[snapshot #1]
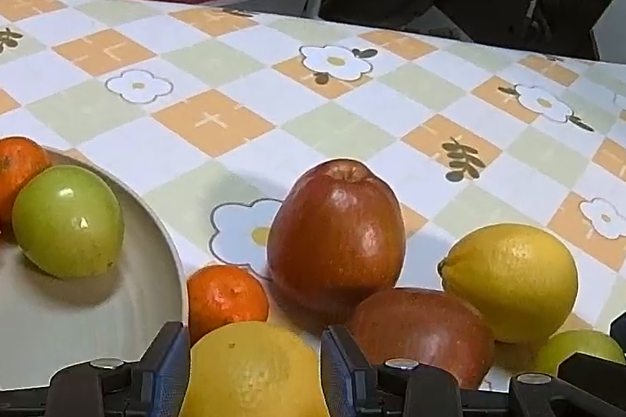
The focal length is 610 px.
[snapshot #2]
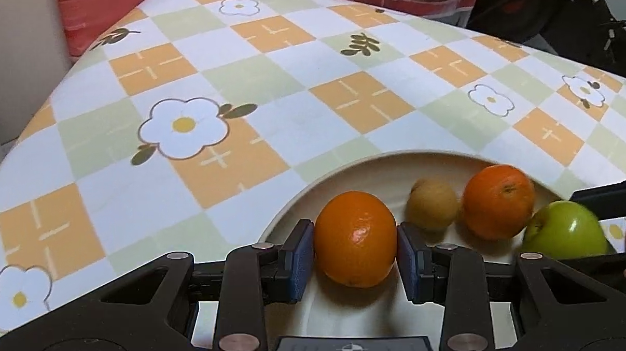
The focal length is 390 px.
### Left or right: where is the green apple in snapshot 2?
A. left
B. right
B. right

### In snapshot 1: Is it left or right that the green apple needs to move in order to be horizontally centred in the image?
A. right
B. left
A. right

